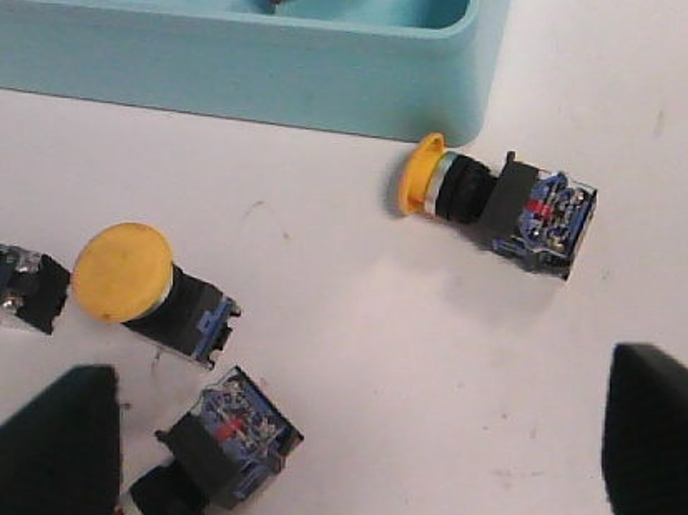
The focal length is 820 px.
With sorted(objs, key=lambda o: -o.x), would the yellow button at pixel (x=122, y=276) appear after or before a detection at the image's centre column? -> After
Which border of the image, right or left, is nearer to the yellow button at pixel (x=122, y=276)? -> Left
